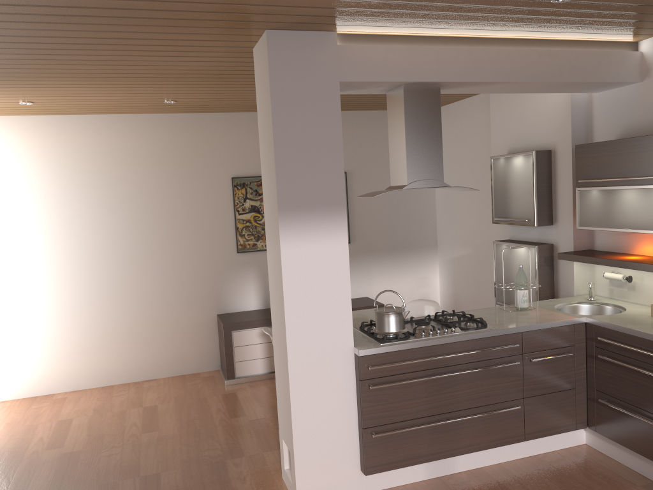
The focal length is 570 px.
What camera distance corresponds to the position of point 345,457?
11.0 ft

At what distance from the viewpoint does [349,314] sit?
329 cm

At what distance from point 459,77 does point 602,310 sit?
2.02 metres

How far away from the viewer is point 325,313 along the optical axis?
3246 millimetres

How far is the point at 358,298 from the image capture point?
20.9 ft

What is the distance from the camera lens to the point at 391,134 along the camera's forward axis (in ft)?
11.8

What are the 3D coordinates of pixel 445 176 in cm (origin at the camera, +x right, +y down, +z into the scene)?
(135, -78, 641)

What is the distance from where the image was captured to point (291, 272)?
125 inches

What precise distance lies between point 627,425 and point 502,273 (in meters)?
1.78

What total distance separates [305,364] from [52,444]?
2461 millimetres

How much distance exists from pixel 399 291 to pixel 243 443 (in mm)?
2982

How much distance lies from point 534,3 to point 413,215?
12.6ft

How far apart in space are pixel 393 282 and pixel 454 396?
10.4 feet

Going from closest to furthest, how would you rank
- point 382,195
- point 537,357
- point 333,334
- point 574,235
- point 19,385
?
point 333,334 < point 537,357 < point 574,235 < point 19,385 < point 382,195

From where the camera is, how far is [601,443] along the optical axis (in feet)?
12.3

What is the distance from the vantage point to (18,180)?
5.35 metres

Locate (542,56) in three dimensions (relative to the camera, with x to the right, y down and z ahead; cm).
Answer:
(136, -118, 356)

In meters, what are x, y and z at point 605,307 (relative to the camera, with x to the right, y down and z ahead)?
(2.01, 0.45, 4.07)

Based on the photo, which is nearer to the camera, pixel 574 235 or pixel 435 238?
pixel 574 235

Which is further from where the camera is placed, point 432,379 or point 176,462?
point 176,462

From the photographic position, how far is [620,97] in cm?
398

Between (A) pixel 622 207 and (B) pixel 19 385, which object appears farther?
(B) pixel 19 385

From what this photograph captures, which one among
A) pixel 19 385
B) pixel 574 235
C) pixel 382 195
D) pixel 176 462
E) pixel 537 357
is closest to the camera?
pixel 537 357
